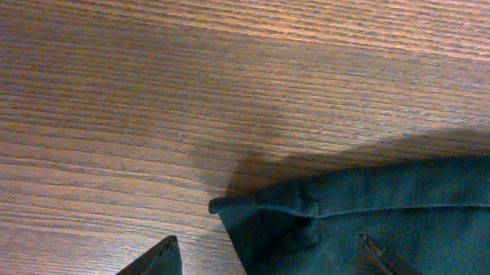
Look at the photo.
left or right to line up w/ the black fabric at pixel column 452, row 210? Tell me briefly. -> That's right.
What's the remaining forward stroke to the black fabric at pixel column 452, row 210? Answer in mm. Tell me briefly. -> About 36 mm.
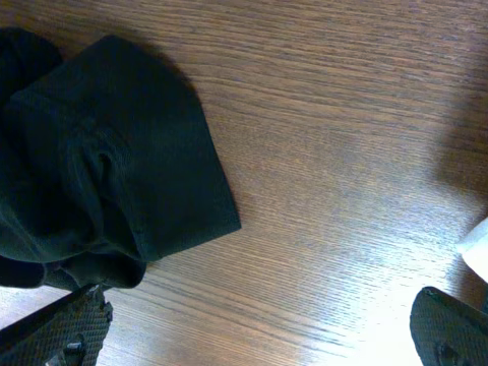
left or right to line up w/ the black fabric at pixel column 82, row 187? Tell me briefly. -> That's left.
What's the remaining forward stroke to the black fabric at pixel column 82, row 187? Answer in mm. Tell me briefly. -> About 113 mm.
